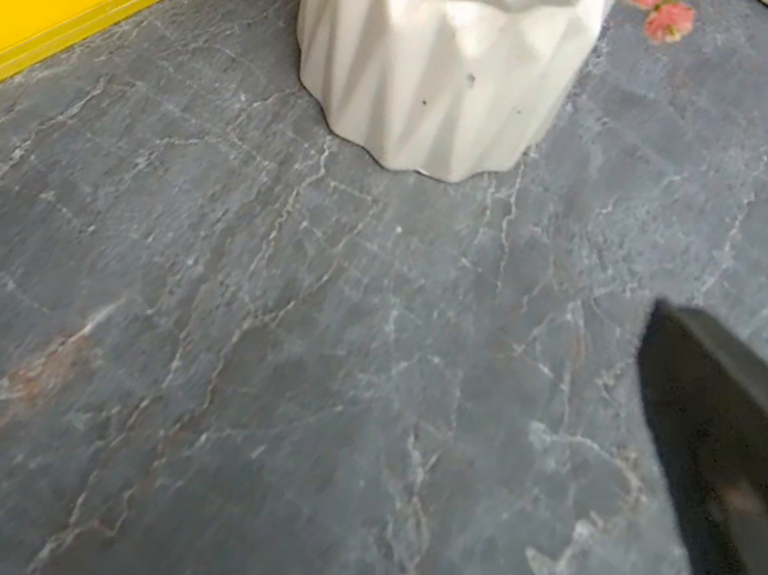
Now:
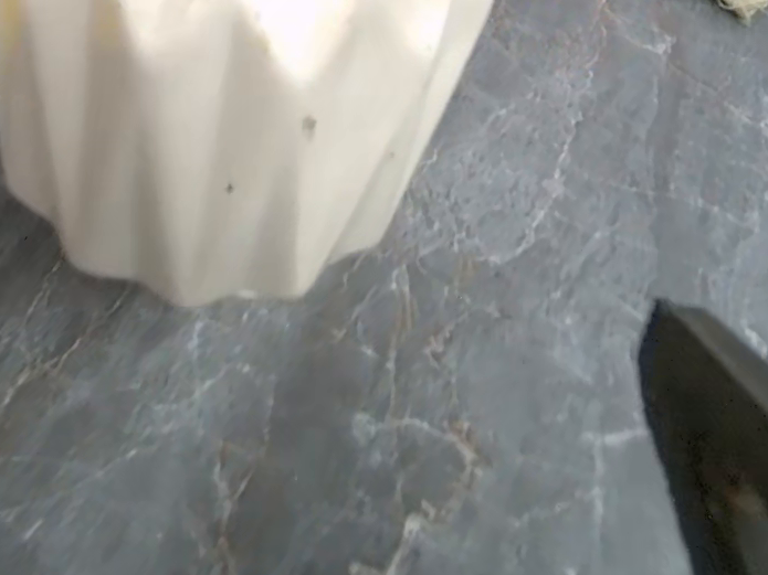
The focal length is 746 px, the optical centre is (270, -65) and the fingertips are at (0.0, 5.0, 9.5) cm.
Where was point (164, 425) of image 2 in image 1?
[365, 391]
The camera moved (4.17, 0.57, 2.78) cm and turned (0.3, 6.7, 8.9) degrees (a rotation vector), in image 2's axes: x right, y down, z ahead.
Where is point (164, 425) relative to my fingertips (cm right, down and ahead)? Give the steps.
In image 1: (365, 391)
Lens distortion: small
Without the rotation = (365, 391) rotated by (-0.3, -6.7, -8.9) degrees = (347, 377)
Disparity in x = 347 - 164 = 183 px
Pixels from centre = 347 - 270 = 77 px
Depth = (focal length * move right - pixels from centre * move ahead) / disparity = (746 * 4.17 - 77 * 2.78) / 183 = (3110.82 - 214.06) / 183 = 2896.76 / 183 = 15.8 cm
Right of the camera ~ -2.3 cm
Down from the camera ~ 9.8 cm
Offset = (right, down, depth) - fingertips = (-2.3, 9.8, 15.8) - (0.0, 5.0, 9.5) = (-2.3, 4.8, 6.3) cm
Is that point where the fingertips would close? no
